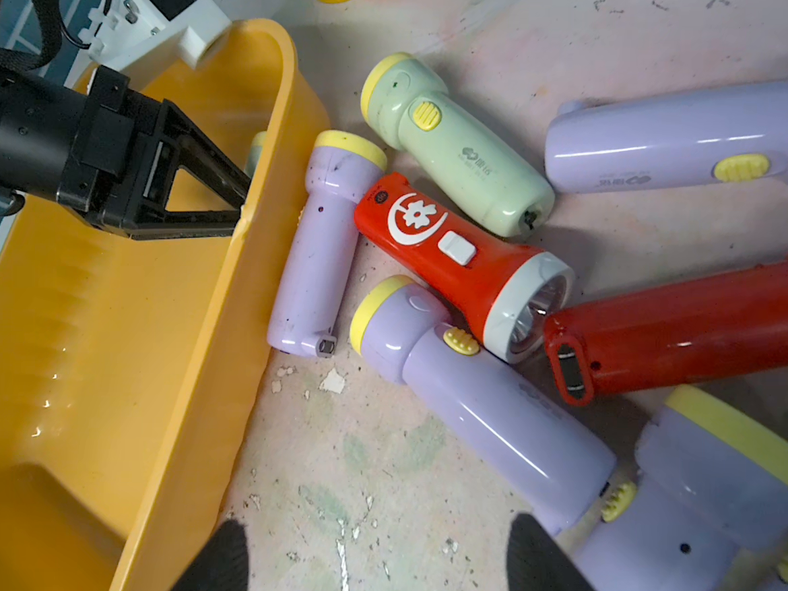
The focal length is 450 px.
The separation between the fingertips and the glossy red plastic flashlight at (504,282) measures 124 mm.
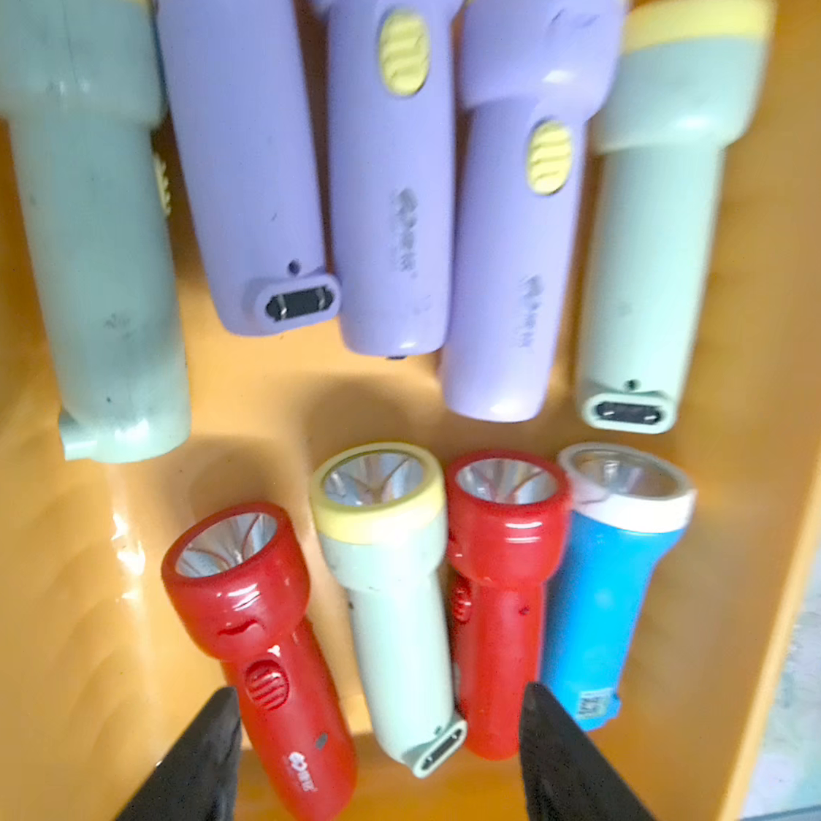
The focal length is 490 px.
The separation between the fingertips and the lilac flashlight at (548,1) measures 157 mm.
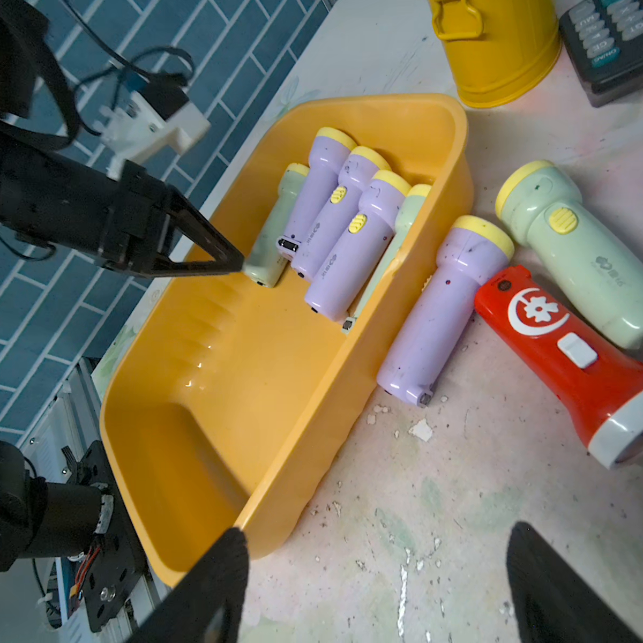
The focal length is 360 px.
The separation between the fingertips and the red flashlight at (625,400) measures 130 mm.
